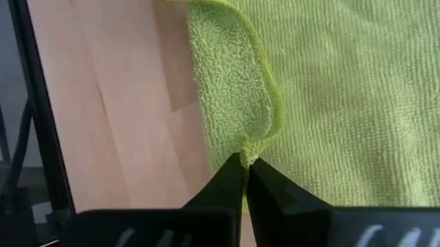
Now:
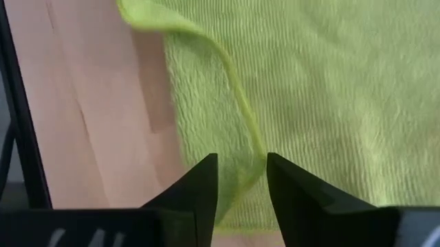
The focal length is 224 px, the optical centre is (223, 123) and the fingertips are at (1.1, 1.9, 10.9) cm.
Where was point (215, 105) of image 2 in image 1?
[240, 80]
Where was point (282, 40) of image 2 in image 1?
[312, 16]
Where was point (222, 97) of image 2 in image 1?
[247, 72]
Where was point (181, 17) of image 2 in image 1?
out of view
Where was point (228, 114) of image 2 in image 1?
[253, 90]
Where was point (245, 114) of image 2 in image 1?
[271, 90]
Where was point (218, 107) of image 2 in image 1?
[243, 82]
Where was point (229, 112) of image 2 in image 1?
[254, 87]
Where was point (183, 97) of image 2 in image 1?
[207, 72]
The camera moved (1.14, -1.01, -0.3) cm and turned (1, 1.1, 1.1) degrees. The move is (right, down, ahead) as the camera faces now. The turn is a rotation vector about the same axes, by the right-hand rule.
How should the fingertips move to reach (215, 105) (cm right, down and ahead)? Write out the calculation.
In image 1: (240, 80)
Lens distortion: small
With the camera's turn undone = (240, 80) rotated by (-1, -1.1, -1.1) degrees = (235, 84)
Parallax in y = 84 - 105 = -21 px
Pixels from centre = 84 - 123 = -39 px
Depth = (focal length × move down - pixels from centre × move ahead) / parallax = (224 × (-1.01) - (-39) × (-0.3)) / (-21) = (-226.24 - 11.7) / (-21) = -237.94 / (-21) = 11.3 cm
Right of the camera = (x - centre x) × depth / focal length = (215 - 223) × 11.3 / 224 = -0.4 cm
Down from the camera = (y - centre y) × depth / focal length = (105 - 123) × 11.3 / 224 = -0.9 cm
From the fingertips = (right, down, depth) - fingertips = (-0.4, -0.9, 11.3) - (1.1, 1.9, 10.9) = (-1.5, -2.8, 0.4) cm
Would closing now pinch that exact spot? no
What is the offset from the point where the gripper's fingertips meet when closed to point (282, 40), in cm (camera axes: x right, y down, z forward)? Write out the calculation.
In image 1: (312, 16)
Lens distortion: small
With the camera's turn undone = (312, 16) rotated by (-1, -1.1, -1.1) degrees = (304, 20)
Parallax in x = 304 - 282 = 22 px
Pixels from centre = 304 - 223 = 81 px
Depth = (focal length × move right - pixels from centre × move ahead) / parallax = (224 × 1.14 - 81 × (-0.3)) / 22 = (255.36 - (-24.3)) / 22 = 279.66 / 22 = 12.7 cm
Right of the camera = (x - centre x) × depth / focal length = (282 - 223) × 12.7 / 224 = 3.3 cm
Down from the camera = (y - centre y) × depth / focal length = (40 - 123) × 12.7 / 224 = -4.7 cm
From the fingertips = (right, down, depth) - fingertips = (3.3, -4.7, 12.7) - (1.1, 1.9, 10.9) = (2.2, -6.6, 1.8) cm
Would closing now pinch that exact spot? no
